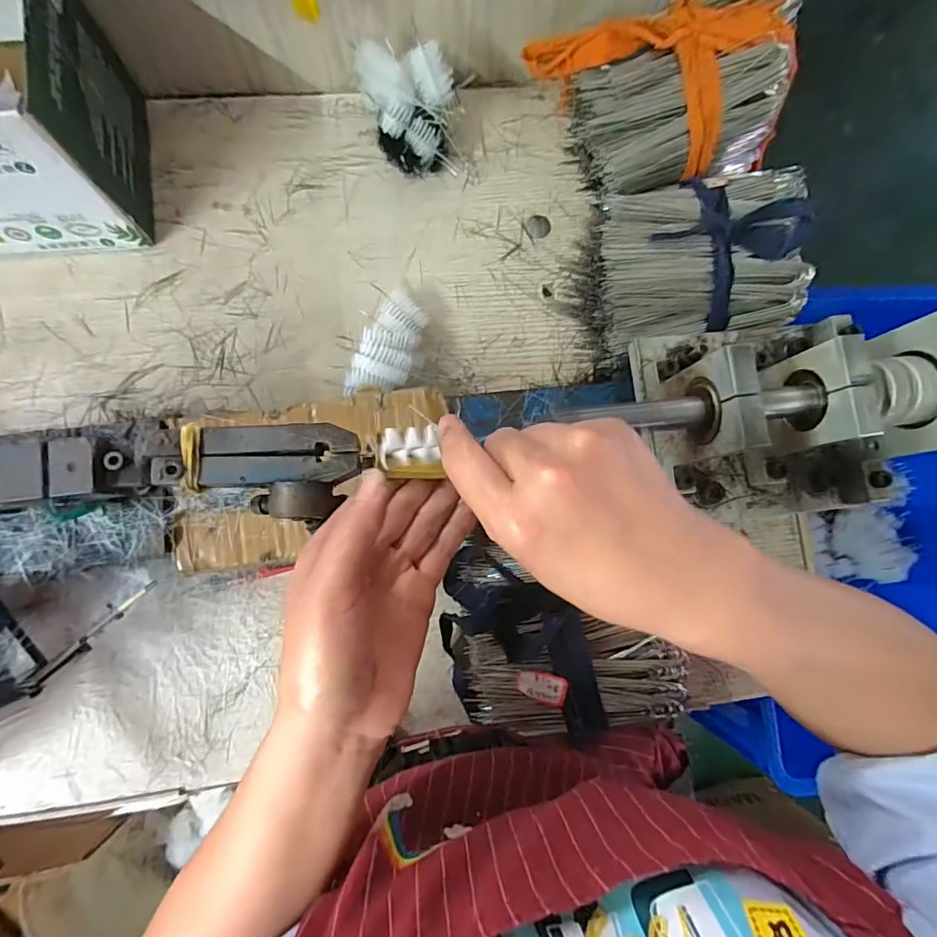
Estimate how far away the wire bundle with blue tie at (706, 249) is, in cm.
39.8
